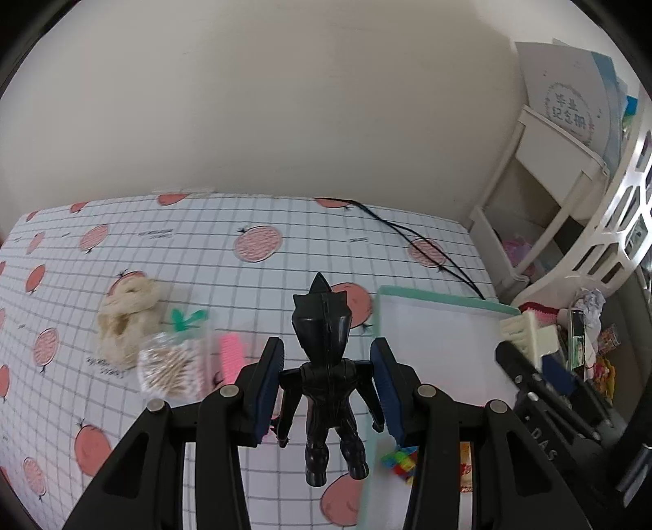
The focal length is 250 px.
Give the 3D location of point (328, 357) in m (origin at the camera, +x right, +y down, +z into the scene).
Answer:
(0.001, 0.032, 0.101)

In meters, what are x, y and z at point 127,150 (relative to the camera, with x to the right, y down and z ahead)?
(-0.418, -0.275, 0.353)

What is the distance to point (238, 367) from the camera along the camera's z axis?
21.0 centimetres

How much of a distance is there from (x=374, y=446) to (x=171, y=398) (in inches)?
7.74

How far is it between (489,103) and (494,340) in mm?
416

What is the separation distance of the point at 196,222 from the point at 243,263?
0.394 feet

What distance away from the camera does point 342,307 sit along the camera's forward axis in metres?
0.110

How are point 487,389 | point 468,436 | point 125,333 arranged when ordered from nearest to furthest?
1. point 468,436
2. point 125,333
3. point 487,389

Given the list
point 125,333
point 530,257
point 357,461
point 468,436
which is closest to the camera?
point 468,436

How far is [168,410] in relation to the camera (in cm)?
6.2

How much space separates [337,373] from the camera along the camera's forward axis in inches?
3.89

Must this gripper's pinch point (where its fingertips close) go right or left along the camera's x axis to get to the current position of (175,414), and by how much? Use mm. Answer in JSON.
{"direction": "left", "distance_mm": 50}

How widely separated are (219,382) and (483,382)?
0.992 ft

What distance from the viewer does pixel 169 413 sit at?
0.203 feet

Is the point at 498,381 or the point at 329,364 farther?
the point at 498,381

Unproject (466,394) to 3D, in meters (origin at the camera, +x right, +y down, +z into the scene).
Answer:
(0.165, 0.133, 0.235)

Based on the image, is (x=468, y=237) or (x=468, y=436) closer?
(x=468, y=436)

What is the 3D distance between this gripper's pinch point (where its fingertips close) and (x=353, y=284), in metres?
0.188

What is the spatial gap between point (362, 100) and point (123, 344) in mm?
479

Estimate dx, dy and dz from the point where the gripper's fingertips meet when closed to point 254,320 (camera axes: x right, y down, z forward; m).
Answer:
(-0.077, 0.009, 0.135)

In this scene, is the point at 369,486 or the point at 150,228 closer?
the point at 369,486

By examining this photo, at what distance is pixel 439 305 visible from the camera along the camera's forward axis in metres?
0.294

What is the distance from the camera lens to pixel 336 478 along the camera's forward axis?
0.177 meters

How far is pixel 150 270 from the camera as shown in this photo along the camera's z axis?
0.280 m

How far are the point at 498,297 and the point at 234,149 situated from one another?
0.580 m

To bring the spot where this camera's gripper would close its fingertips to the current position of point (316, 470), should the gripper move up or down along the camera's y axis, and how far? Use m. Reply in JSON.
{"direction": "down", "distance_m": 0.057}

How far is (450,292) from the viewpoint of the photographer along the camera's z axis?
1.079ft
